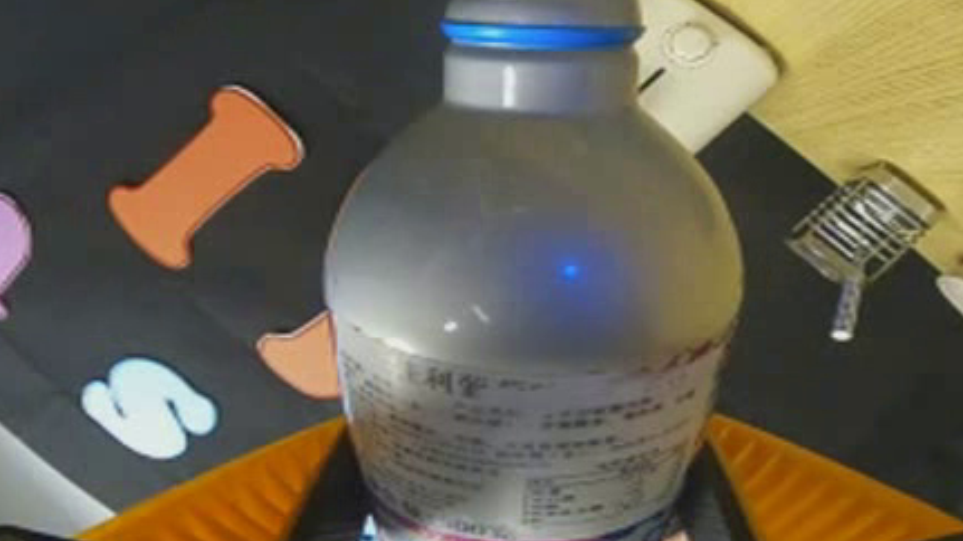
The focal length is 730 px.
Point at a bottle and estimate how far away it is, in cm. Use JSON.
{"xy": [535, 238], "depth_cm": 9.4}
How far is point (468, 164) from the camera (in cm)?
10.0
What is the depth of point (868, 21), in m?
0.348
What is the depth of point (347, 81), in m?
0.841
